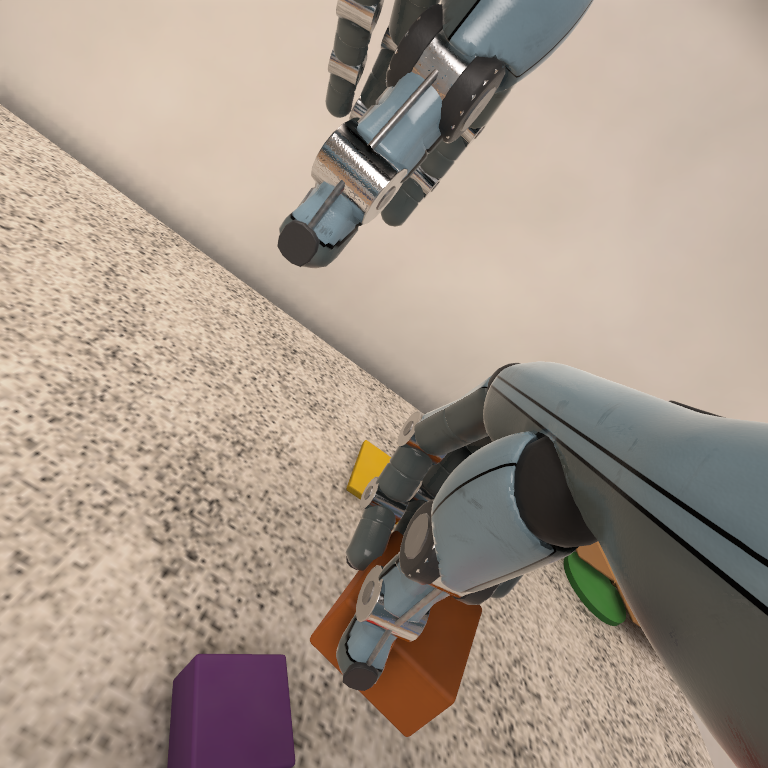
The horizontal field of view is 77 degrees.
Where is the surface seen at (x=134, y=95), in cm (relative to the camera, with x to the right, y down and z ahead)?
(-29.3, -33.9, 56.4)

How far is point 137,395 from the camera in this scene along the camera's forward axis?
0.369 m

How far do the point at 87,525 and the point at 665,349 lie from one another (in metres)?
0.624

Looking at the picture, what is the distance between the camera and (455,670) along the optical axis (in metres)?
0.172

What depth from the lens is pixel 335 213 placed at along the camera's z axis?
0.127 meters

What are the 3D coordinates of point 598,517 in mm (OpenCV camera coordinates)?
(37, 23, 82)

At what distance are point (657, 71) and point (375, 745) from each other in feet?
2.064

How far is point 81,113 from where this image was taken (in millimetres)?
582

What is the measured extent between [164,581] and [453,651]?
18.6cm

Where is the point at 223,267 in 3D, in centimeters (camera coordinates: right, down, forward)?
(-20.2, -14.7, 60.6)

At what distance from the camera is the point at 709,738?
2.904 feet

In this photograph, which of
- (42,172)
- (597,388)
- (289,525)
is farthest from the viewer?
(42,172)

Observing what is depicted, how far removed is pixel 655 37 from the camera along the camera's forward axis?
0.471 m

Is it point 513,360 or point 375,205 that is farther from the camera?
point 513,360

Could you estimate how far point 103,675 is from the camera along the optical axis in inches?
9.08

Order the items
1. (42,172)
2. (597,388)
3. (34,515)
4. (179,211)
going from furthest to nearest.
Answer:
(179,211) → (42,172) → (34,515) → (597,388)

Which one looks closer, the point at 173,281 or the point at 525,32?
the point at 525,32

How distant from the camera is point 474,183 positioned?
1.804ft

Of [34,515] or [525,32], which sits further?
[34,515]

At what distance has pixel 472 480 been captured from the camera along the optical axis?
114mm

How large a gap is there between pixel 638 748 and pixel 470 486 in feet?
1.571

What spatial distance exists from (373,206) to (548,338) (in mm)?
533

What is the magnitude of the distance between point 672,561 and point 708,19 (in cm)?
60.9
